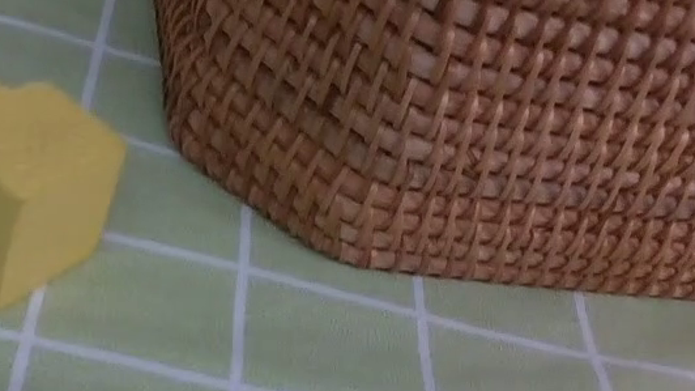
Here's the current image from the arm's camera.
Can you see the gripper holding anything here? No, no held object is clearly visible
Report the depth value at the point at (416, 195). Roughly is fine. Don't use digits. two hundred ninety-one millimetres
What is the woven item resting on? The brown basket is resting on a green surface with a white grid pattern.
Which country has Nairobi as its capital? Nairobi is the capital of Kenya.
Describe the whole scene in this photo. A brown woven basket sits on a pale green cloth crossed by white lines. A blurry yellow object with angled edges shows at the left edge of the view.
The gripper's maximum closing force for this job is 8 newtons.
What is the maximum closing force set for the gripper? The maximum closing force is 8 newtons.
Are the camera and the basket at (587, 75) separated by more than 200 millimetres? yes
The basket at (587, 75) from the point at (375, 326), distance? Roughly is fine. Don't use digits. seventy-six millimetres
